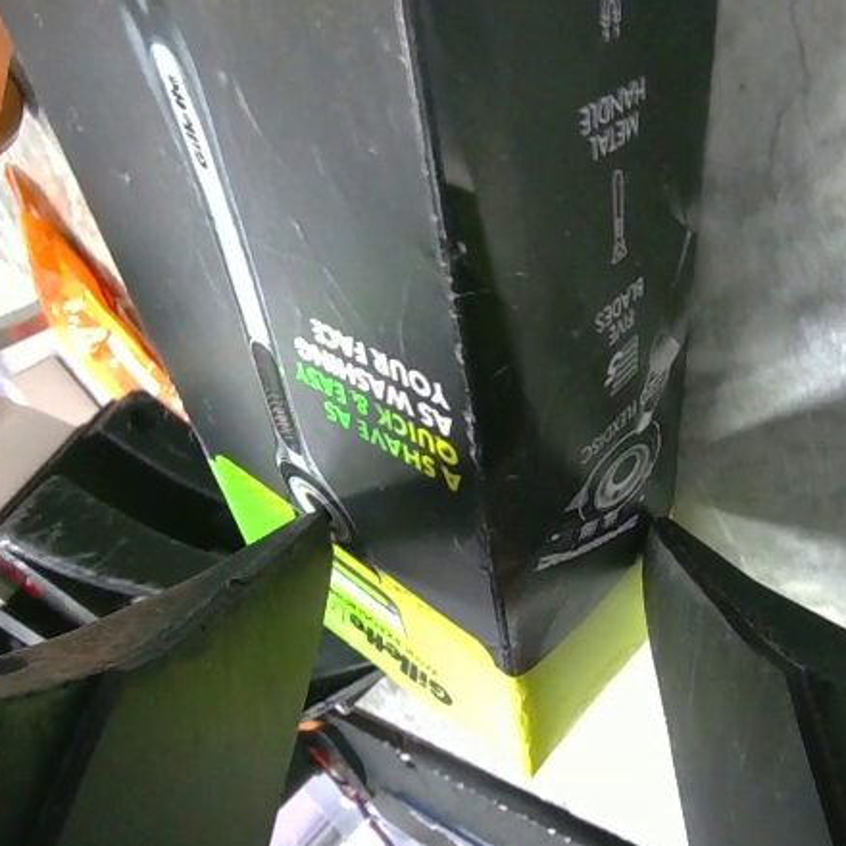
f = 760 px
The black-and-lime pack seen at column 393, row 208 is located 8.1 centimeters from the end effector's fingertips.
